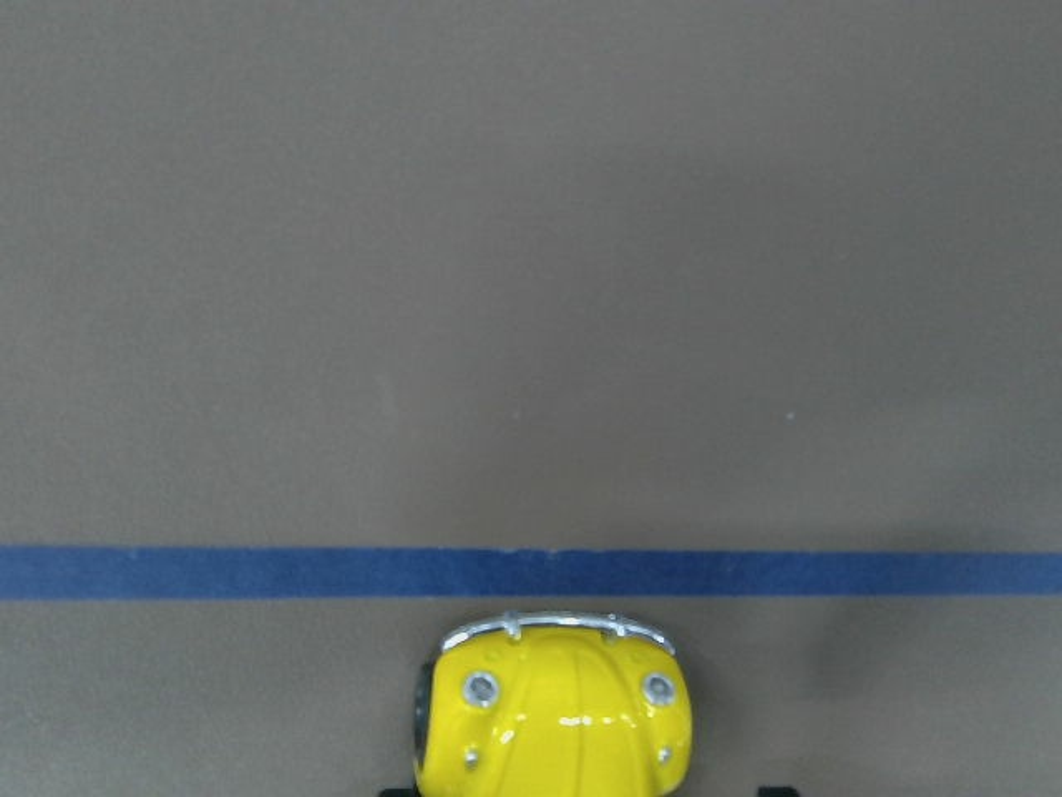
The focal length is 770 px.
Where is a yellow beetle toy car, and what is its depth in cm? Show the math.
Pixel: (543, 704)
Endpoints: (415, 704), (689, 704)
Size in the image = 689 − 415 = 274 px
True size ≈ 5.0 cm
Distance from the camera = focal length × true size / size in the image = 770 × 5.0 / 274 = 14.1 cm
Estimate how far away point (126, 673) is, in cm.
14.0
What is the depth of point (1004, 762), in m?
0.188
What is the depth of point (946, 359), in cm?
15.3
